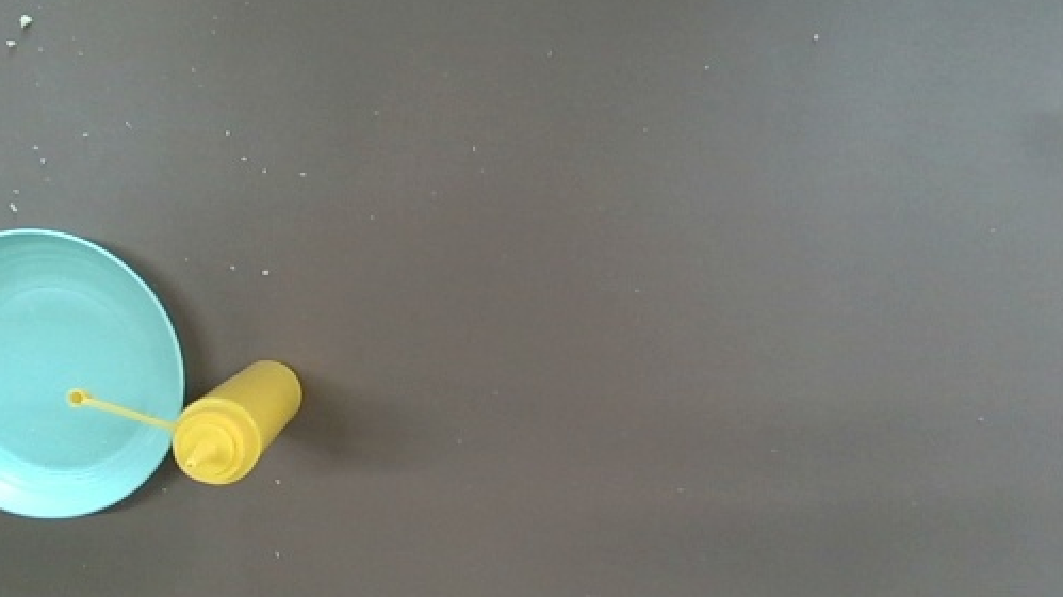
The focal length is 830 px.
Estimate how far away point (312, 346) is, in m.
0.572
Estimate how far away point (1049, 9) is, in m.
0.528
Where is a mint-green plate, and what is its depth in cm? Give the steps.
Pixel: (30, 316)
Edge pixels: (39, 231), (39, 517)
Apparent size = 517 - 231 = 286 px
True size ~ 19.7 cm
Depth = focal length * true size / apparent size = 830 * 19.7 / 286 = 57.2 cm
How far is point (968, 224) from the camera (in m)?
0.549
